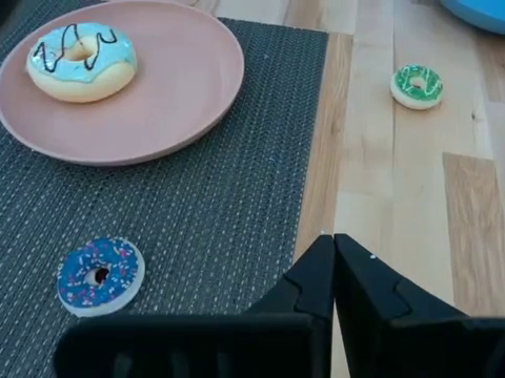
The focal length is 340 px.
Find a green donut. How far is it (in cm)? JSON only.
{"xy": [418, 82], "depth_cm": 31.5}
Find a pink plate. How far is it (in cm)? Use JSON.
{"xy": [123, 130], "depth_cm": 27.6}
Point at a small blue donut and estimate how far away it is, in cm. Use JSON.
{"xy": [93, 295], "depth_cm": 19.9}
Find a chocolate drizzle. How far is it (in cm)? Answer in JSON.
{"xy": [41, 50], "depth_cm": 27.6}
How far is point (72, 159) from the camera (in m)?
0.234
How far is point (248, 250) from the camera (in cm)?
23.9
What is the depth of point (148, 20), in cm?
33.7
